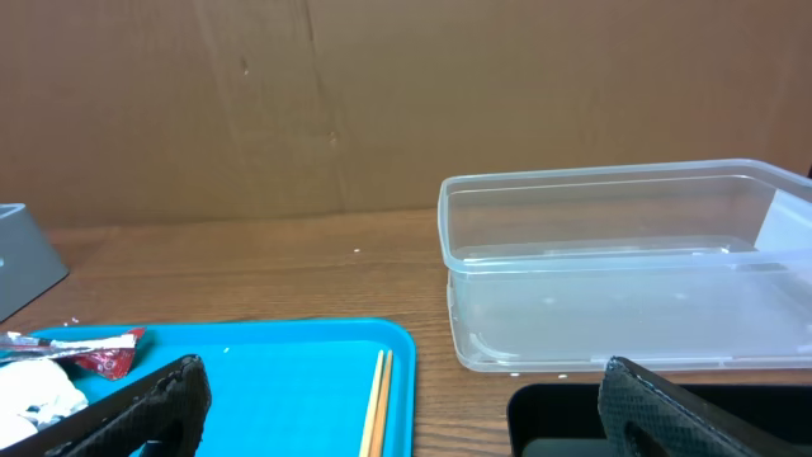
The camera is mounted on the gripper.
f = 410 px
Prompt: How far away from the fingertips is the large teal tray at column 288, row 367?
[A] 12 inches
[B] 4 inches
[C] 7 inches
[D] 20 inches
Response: [A] 12 inches

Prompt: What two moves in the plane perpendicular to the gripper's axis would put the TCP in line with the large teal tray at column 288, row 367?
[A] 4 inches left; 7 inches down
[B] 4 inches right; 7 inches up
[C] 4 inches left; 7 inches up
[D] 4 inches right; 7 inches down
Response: [A] 4 inches left; 7 inches down

